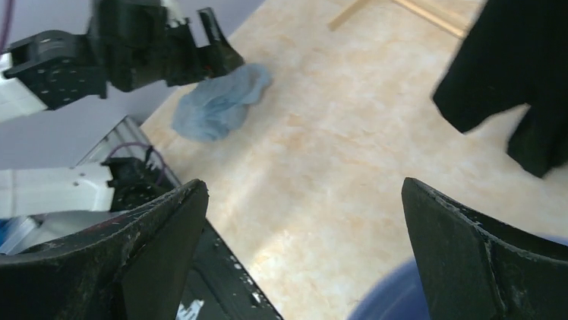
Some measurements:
The distance from the fingertips to the black garment near <546, 55> is 21.8 centimetres.
